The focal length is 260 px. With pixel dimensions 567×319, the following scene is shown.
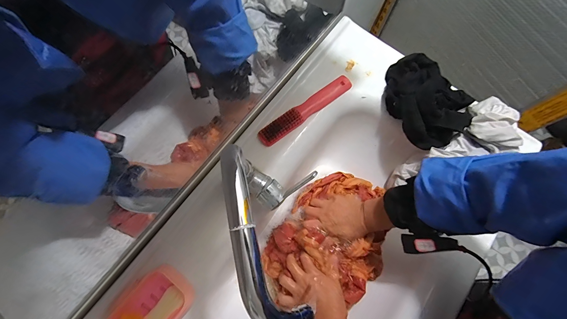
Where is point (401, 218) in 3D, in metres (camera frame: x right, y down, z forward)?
(0.181, 0.090, 0.400)

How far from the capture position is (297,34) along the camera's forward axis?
54.8 centimetres

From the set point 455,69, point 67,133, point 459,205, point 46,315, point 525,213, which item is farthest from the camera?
point 455,69

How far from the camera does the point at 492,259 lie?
0.440 m

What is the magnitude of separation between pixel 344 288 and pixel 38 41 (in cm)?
54.5

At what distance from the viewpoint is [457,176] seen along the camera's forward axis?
12.70 inches

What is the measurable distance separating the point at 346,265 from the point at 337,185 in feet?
0.514

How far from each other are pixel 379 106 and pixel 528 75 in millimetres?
431

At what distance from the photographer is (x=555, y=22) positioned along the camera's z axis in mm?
547

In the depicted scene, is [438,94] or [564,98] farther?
[564,98]

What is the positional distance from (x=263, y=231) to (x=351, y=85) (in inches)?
13.48

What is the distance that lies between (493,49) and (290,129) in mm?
607

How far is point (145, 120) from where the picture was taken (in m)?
0.578

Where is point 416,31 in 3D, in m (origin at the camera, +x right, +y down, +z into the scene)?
(0.429, -0.413, 0.842)

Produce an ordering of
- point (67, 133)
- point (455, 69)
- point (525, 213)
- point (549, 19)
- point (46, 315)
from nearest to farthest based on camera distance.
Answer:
1. point (525, 213)
2. point (67, 133)
3. point (46, 315)
4. point (549, 19)
5. point (455, 69)

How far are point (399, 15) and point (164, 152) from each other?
0.849 m

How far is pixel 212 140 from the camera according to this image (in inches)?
20.93

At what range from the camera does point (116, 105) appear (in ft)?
1.643

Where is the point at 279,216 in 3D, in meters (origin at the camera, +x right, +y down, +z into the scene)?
(-0.009, 0.119, 0.546)

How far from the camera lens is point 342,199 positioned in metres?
0.507

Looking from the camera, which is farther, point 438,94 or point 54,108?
point 438,94

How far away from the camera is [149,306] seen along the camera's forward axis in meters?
0.398

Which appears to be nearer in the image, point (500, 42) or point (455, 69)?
point (500, 42)
